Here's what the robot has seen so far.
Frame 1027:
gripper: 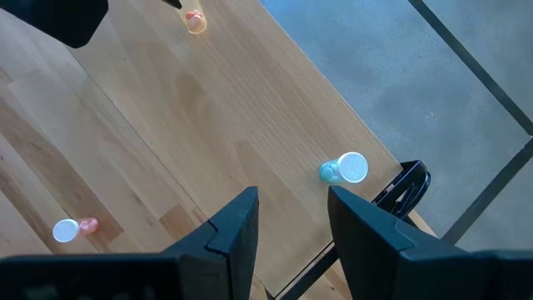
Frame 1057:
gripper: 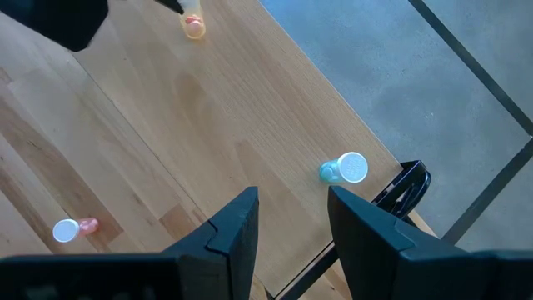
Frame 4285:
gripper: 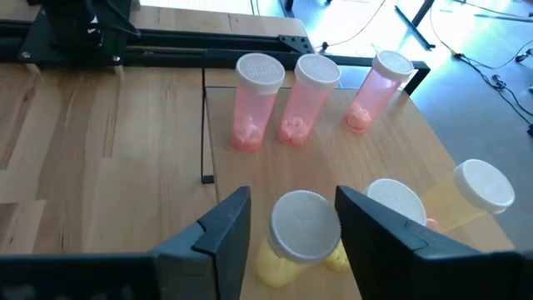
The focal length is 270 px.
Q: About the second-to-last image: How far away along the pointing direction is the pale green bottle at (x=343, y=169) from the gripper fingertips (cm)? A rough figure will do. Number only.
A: 11
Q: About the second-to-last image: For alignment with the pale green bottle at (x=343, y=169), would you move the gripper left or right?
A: right
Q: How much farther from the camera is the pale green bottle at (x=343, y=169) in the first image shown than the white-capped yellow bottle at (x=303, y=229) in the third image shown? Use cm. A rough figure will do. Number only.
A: 14
